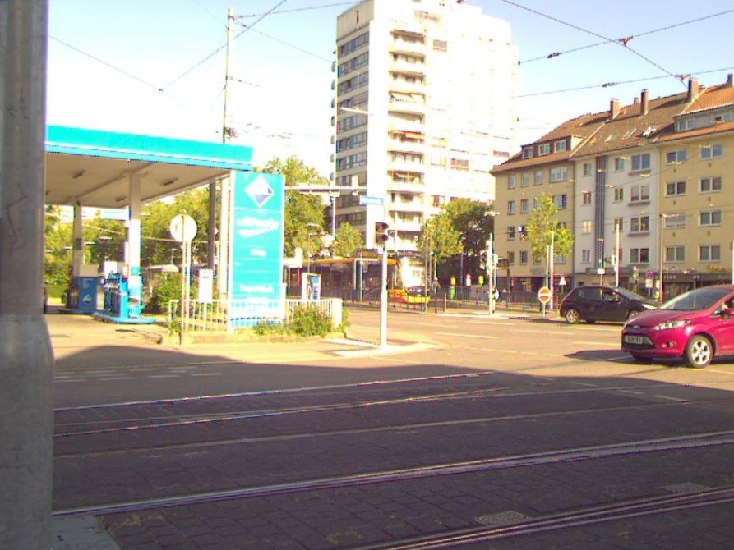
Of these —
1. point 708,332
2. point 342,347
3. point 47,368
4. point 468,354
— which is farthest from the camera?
point 342,347

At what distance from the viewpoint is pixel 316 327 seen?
19858mm

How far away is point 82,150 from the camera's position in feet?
74.4

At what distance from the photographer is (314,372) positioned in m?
12.1

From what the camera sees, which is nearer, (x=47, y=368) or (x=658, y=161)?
(x=47, y=368)

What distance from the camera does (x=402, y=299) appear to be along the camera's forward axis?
48941 mm

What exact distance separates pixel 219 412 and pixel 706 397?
5.79 metres

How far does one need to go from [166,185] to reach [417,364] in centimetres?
1956

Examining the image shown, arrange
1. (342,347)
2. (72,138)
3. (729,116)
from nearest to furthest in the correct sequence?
(342,347)
(72,138)
(729,116)

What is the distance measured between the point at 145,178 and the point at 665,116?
58427 mm

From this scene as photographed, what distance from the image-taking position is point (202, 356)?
15.3 meters

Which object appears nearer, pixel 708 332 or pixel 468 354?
pixel 708 332

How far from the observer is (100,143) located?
22.1m

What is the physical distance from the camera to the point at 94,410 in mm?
8254

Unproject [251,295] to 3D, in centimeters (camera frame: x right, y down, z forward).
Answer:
(-276, 47, 1932)

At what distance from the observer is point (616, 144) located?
248 ft

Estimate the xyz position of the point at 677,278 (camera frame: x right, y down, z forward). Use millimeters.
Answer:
(27095, 358, 70668)

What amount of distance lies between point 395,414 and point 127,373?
5526mm

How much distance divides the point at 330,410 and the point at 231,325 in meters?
10.7

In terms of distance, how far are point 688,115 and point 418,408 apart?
69.1m

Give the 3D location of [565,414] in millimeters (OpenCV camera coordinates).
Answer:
(2031, 1367, 8267)

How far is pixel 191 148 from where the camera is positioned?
76.8 ft

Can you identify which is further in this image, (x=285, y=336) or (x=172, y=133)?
(x=172, y=133)
